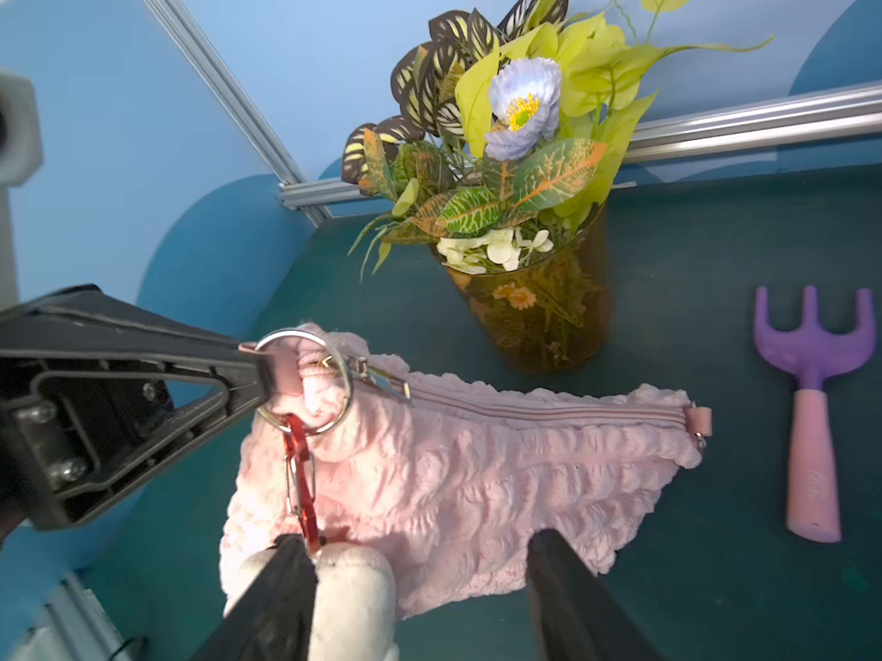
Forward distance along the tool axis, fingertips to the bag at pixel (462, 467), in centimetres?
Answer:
approx. 7.7cm
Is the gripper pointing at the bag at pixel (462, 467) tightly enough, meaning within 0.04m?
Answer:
no
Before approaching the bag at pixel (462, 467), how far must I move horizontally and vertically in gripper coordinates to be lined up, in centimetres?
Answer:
right 2.3cm, then down 4.7cm
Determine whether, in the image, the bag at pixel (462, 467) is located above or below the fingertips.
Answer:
above
